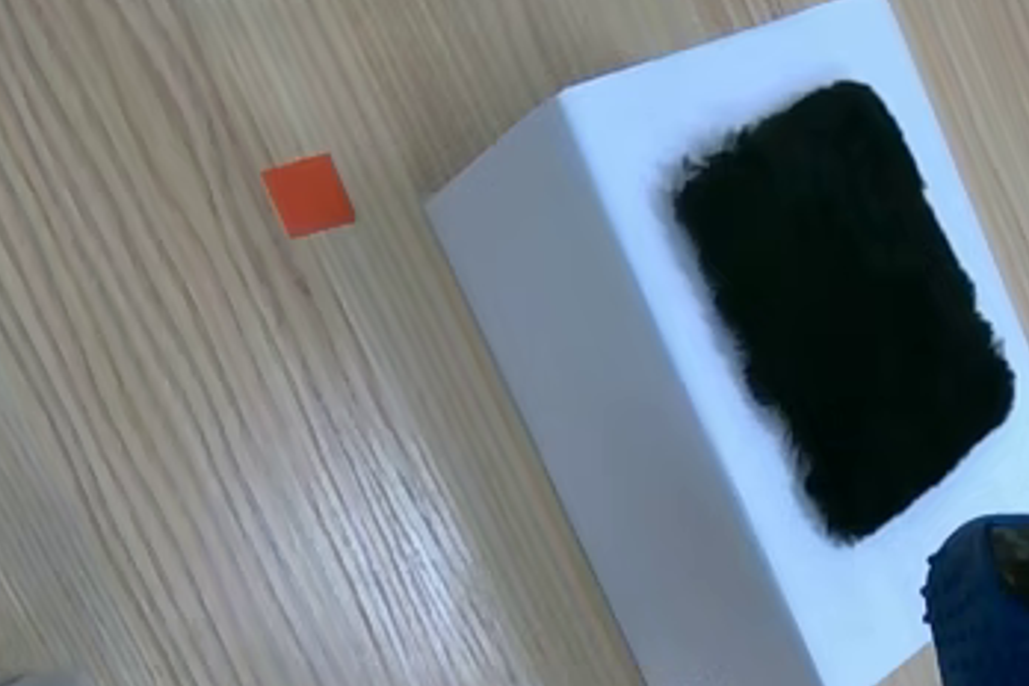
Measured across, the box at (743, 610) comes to 12.8cm.
